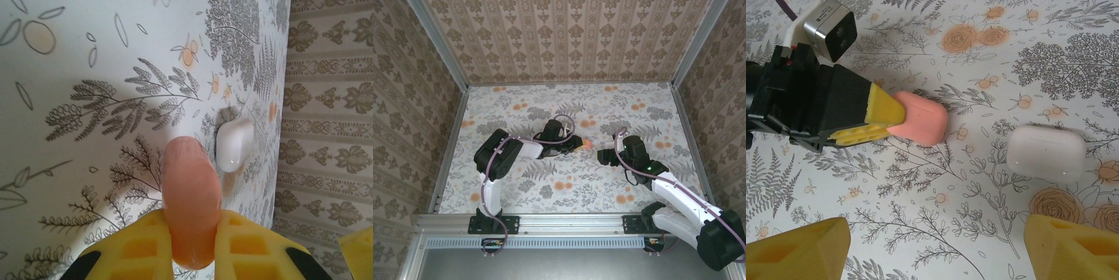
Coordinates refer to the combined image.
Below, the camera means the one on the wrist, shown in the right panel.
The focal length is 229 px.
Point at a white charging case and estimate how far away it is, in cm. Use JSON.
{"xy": [1046, 153], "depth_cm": 18.3}
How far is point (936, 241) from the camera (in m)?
0.20
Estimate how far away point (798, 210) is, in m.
0.26
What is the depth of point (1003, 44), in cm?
26.1
